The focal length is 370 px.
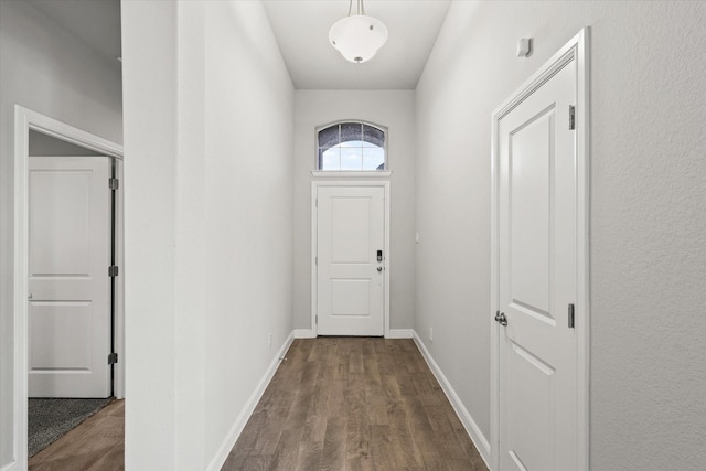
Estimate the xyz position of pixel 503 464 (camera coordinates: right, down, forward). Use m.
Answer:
(0.77, 1.17, 1.91)

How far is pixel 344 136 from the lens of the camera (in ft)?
15.8

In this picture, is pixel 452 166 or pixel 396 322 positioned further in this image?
pixel 396 322

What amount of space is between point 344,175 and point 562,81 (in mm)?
3446

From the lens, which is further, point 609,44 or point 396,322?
point 396,322

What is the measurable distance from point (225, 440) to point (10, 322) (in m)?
1.31

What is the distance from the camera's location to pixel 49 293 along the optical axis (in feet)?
9.71

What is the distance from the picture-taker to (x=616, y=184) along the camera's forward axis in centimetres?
110

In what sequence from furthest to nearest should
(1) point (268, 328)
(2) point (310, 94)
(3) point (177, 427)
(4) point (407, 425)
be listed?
1. (2) point (310, 94)
2. (1) point (268, 328)
3. (4) point (407, 425)
4. (3) point (177, 427)

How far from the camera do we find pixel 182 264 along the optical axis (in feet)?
5.11

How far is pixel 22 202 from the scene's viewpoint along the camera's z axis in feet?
6.73

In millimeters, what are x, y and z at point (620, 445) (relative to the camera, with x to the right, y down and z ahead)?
(776, 608, 1085)

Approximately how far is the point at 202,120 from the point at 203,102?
10cm

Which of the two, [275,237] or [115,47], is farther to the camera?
[275,237]

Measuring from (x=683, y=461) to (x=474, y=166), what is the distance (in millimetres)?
1809

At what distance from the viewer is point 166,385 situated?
154 centimetres

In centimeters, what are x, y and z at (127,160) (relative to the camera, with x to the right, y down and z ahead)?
(-92, -31, 153)

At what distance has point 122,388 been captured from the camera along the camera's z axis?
9.73 feet

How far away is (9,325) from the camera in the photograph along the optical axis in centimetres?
197

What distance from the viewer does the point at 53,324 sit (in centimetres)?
296

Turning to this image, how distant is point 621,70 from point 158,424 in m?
2.06

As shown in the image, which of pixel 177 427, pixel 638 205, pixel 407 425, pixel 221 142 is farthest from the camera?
pixel 407 425

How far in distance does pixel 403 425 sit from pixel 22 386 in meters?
2.24
